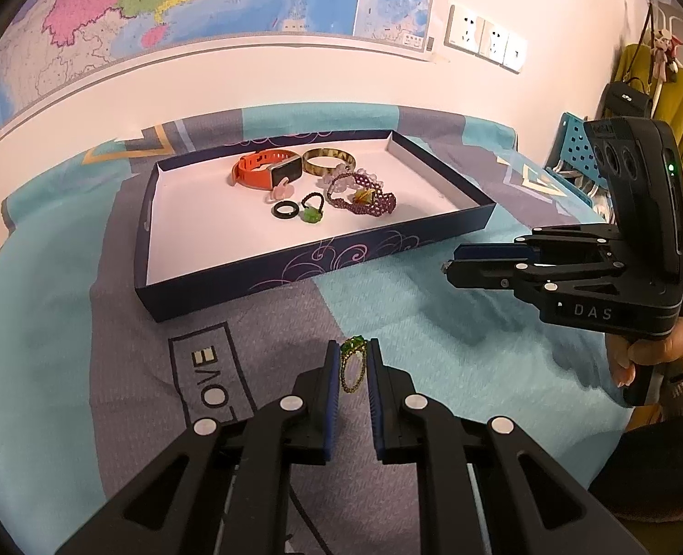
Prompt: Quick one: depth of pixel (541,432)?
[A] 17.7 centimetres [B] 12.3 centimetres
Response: [B]

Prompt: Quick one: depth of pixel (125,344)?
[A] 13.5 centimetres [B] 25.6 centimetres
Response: [A]

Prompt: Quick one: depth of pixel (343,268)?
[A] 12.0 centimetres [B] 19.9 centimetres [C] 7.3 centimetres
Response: [B]

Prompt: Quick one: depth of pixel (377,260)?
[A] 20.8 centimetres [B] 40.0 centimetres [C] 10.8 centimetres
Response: [A]

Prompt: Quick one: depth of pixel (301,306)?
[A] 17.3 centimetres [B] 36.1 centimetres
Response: [A]

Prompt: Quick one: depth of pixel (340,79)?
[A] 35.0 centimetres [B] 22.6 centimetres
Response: [A]

